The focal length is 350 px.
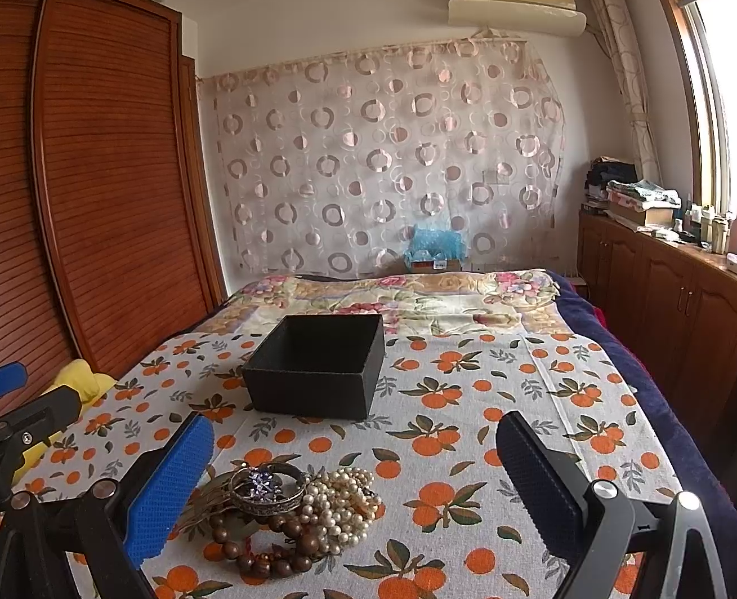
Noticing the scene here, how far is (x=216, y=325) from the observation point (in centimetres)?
117.5

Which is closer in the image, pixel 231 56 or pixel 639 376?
pixel 639 376

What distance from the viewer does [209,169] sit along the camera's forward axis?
7.118 ft

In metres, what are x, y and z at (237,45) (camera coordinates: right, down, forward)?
(-0.889, -1.811, 1.831)

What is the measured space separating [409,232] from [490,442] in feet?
6.575

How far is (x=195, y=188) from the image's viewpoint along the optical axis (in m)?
1.323

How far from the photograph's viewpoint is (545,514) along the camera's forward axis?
67 millimetres

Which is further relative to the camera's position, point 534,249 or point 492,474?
point 534,249

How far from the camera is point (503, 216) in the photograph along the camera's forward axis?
2.030m

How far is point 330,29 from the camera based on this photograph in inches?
69.22

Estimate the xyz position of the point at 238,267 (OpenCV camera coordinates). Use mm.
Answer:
(-954, -240, 2426)

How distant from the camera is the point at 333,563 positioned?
0.613ft

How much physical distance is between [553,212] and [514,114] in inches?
26.30

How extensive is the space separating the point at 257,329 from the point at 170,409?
858 mm

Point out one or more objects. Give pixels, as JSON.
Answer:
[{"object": "bangle", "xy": [267, 493]}]

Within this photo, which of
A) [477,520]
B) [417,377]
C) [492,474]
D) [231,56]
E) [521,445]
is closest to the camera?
[521,445]

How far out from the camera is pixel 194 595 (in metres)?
0.151

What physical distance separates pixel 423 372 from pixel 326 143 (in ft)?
6.515
